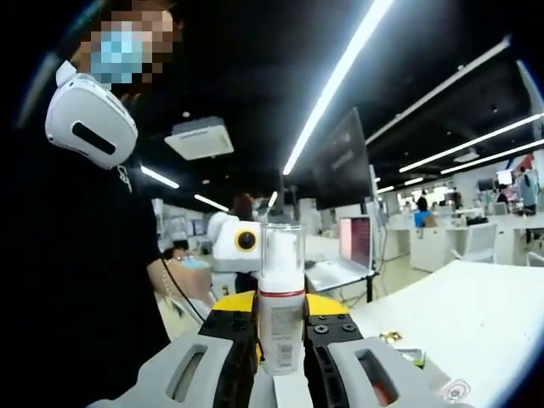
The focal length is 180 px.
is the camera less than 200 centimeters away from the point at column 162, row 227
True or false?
False.

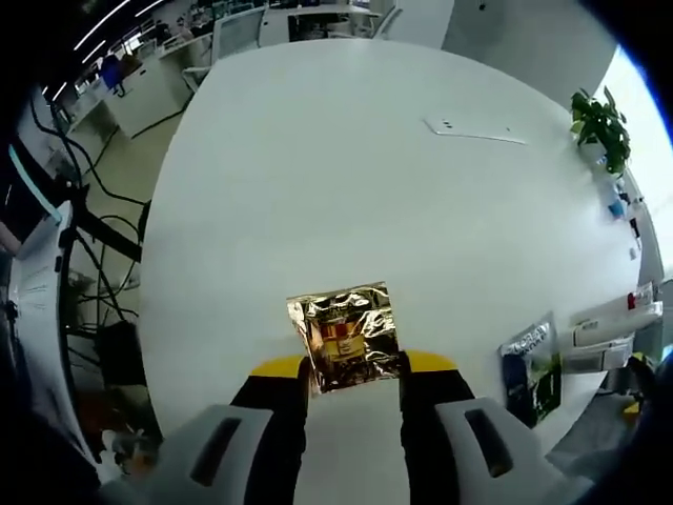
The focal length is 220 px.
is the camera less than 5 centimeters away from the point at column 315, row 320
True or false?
False.

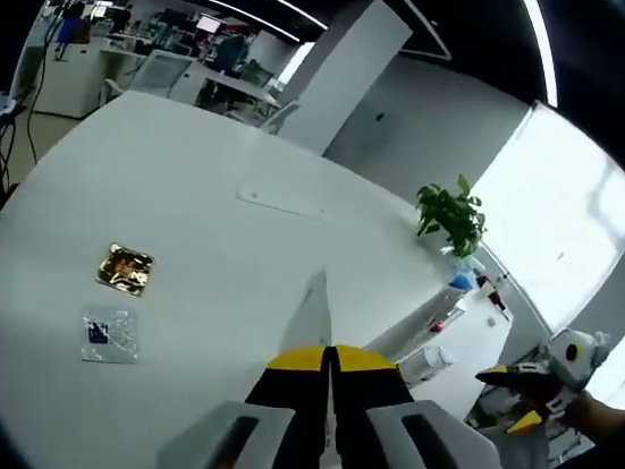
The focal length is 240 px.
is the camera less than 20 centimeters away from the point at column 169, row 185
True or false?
False.

